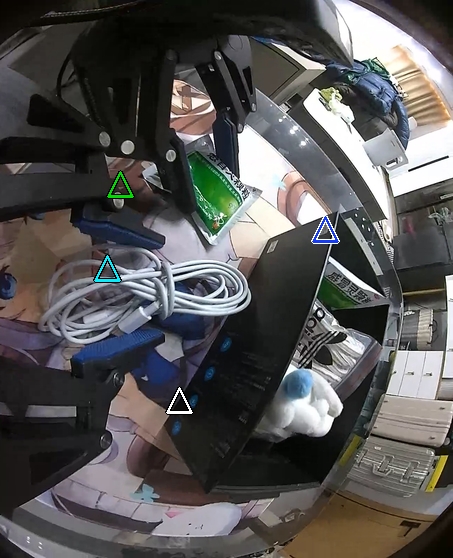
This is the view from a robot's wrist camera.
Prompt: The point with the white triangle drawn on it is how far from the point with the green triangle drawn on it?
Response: 156mm.

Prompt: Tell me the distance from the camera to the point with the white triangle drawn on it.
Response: 131mm.

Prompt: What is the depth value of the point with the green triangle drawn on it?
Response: 128mm.

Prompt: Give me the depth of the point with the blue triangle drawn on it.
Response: 116mm.

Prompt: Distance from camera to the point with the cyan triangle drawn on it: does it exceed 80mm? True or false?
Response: True.

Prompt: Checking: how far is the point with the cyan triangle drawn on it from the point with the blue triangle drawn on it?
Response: 136mm.

